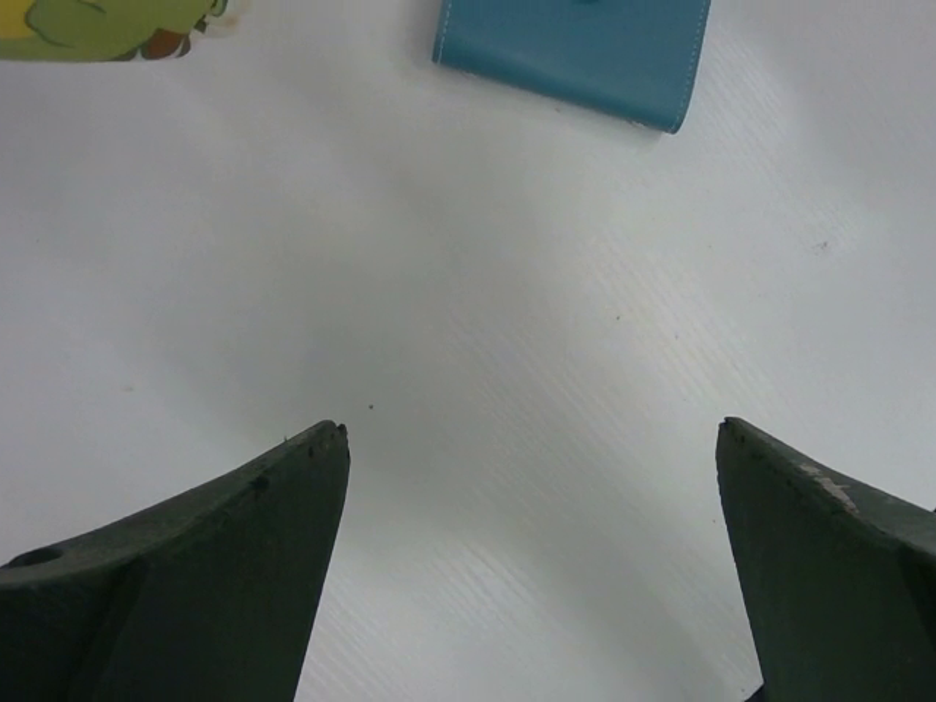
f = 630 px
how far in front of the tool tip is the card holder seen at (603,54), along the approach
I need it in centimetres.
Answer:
Something like 16.6 cm.
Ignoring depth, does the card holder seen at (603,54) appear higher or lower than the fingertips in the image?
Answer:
In the image, the card holder seen at (603,54) appears higher than the fingertips.
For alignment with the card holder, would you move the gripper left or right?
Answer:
right
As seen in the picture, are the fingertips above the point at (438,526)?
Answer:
Yes.
